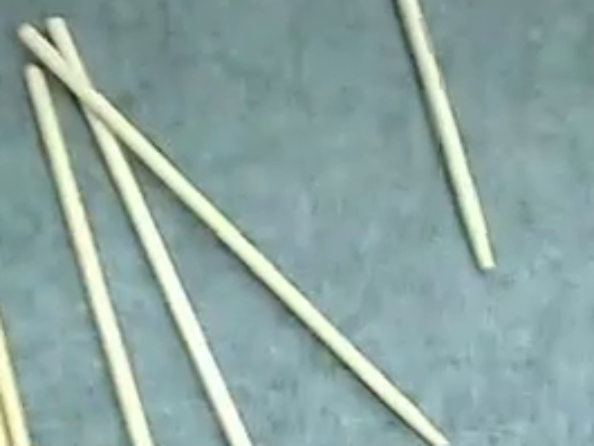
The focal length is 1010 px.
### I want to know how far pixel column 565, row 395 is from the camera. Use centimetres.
The camera is 34.3 centimetres from pixel column 565, row 395.

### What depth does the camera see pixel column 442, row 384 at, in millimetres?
Looks like 336 millimetres.

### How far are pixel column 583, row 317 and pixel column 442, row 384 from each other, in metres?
About 0.056 metres, straight-line.

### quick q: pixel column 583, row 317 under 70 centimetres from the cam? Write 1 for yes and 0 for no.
1

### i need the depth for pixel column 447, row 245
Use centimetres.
Pixel column 447, row 245 sits about 34.8 centimetres away.

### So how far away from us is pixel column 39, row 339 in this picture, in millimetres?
Close to 313 millimetres.

